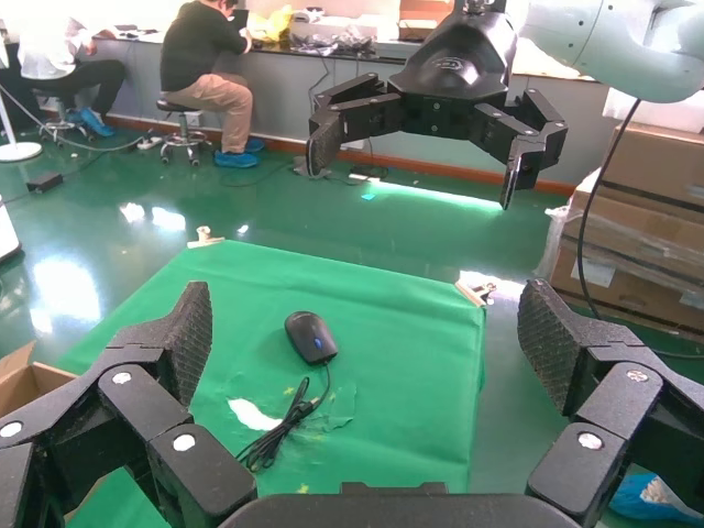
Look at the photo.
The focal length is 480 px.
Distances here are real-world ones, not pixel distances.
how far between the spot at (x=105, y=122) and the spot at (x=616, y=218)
My estimate is 3.93 meters.

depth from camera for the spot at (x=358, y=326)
Looks like 0.79 meters.

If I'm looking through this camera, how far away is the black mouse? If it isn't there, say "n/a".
Around 0.73 meters.

